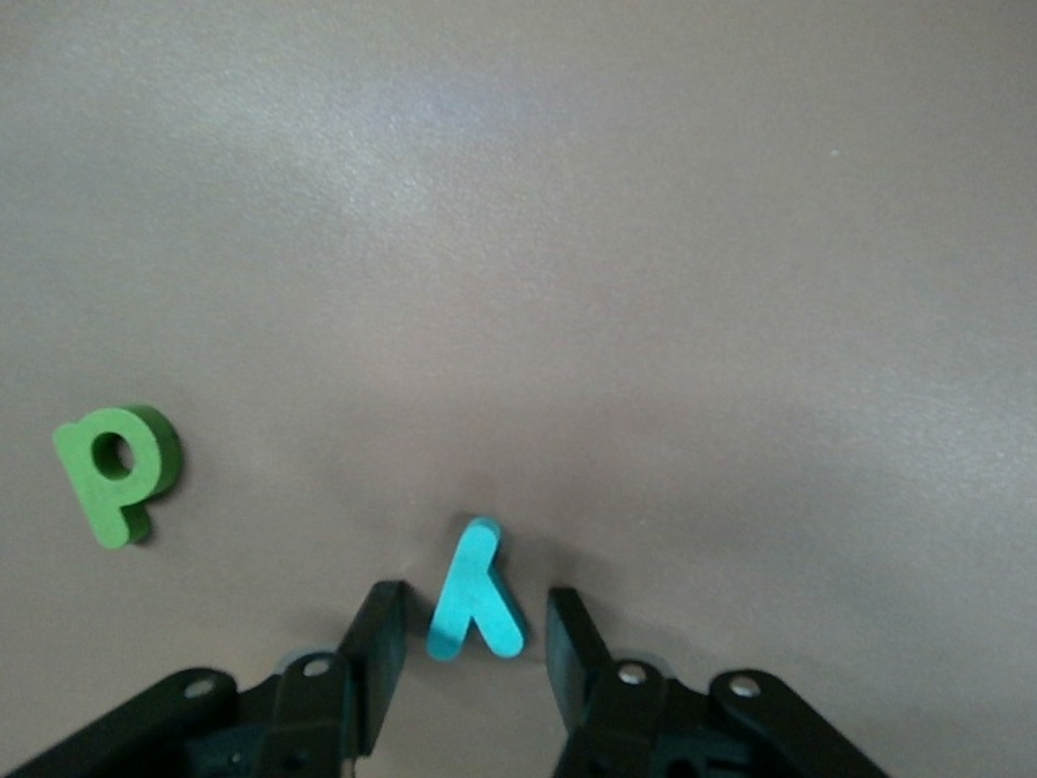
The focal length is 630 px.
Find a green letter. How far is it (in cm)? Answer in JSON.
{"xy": [114, 487], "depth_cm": 14.9}
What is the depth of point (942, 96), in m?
0.14
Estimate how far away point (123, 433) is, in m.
0.15
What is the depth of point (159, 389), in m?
0.15
